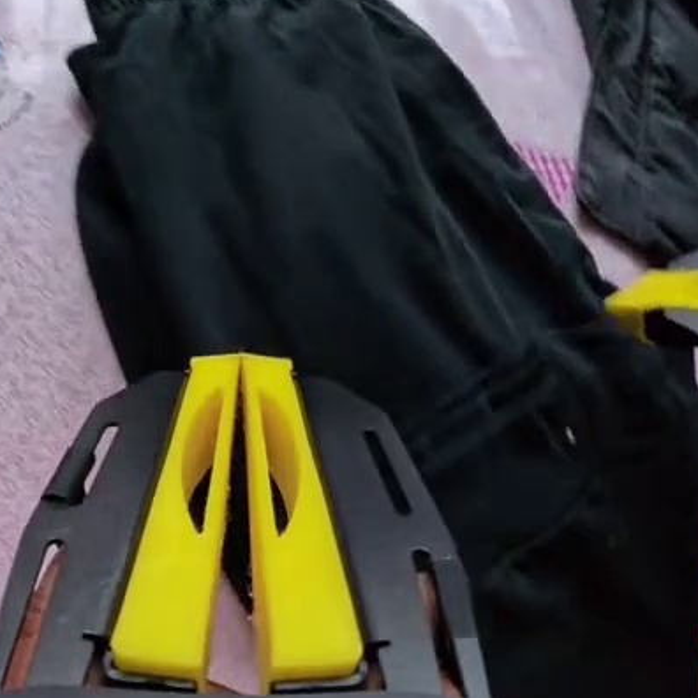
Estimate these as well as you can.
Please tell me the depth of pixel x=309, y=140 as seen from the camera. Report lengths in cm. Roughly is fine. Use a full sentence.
The distance from the camera to pixel x=309, y=140 is 22 centimeters.

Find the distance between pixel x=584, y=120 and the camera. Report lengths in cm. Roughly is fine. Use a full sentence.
The camera is separated from pixel x=584, y=120 by 35 centimeters.

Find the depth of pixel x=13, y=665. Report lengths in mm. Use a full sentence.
In camera coordinates, pixel x=13, y=665 has a depth of 49 millimeters.

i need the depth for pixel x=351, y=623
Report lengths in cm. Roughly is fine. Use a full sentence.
Pixel x=351, y=623 has a depth from the camera of 7 centimeters.

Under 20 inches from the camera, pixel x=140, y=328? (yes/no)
yes

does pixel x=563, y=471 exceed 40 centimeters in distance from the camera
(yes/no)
no

